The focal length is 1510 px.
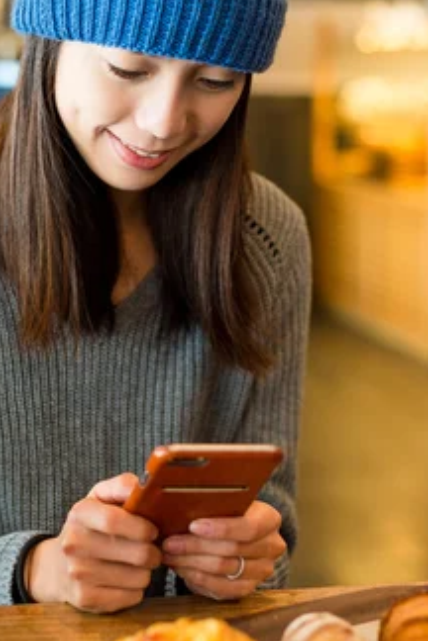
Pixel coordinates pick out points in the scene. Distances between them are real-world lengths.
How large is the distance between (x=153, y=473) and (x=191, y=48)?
50cm

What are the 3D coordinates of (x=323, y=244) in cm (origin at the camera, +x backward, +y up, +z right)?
(-841, 43, 61)

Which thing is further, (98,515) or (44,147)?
(44,147)

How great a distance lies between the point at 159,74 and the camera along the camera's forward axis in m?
1.48

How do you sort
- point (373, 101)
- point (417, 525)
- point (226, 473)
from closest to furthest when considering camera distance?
point (226, 473)
point (417, 525)
point (373, 101)

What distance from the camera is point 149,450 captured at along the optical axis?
5.58 ft

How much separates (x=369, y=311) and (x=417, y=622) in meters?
6.75

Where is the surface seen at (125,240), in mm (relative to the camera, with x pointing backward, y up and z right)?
(-1717, 91, -101)

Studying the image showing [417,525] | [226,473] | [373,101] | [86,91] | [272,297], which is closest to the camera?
[226,473]

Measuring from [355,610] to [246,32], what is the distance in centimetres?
60

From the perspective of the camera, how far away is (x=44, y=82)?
1590mm

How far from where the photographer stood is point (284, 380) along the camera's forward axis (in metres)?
1.76

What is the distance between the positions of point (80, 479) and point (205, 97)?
45cm

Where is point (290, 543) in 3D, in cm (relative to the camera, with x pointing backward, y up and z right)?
(-168, -25, 8)

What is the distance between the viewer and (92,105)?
1485mm

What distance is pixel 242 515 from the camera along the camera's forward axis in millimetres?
1311

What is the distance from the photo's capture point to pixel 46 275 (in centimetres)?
158

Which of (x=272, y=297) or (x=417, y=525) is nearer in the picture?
(x=272, y=297)

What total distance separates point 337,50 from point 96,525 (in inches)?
289

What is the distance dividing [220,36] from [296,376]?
460 millimetres

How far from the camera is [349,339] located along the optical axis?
7567mm

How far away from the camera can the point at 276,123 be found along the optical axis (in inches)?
334

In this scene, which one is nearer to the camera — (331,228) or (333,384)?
(333,384)
